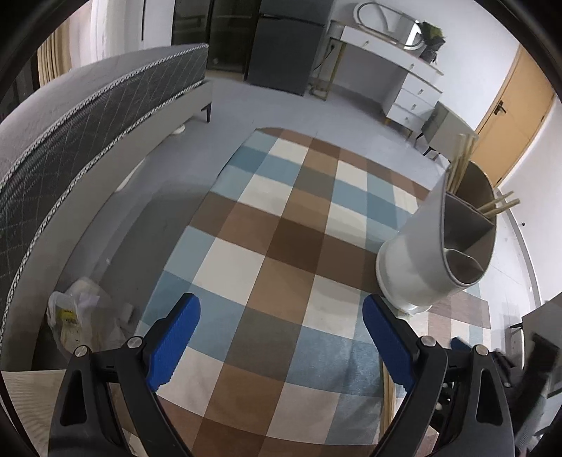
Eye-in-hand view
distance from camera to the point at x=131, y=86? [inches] Approx. 15.7 in.
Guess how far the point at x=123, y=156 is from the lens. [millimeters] Approx. 507 mm.
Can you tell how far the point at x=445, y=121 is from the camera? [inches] Approx. 43.4 in.
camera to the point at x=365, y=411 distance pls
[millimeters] Approx. 172 mm.
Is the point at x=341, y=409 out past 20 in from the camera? No.
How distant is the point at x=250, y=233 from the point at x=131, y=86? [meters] Approx. 0.613 m.
